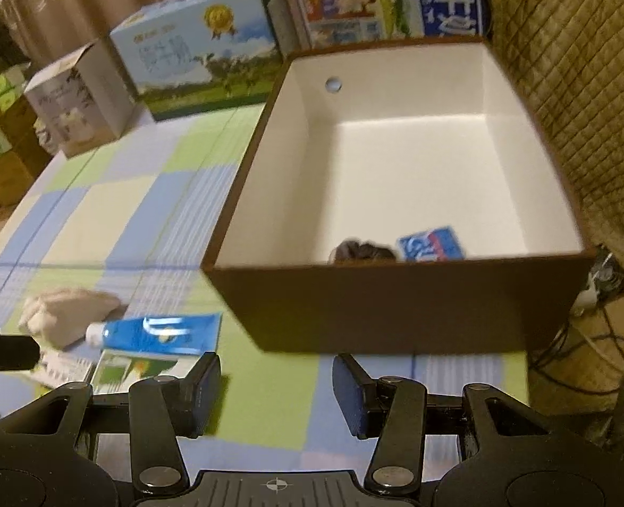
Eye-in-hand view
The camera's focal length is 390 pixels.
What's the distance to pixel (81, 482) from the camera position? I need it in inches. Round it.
2 in
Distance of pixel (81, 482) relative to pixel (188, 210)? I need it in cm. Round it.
46 cm
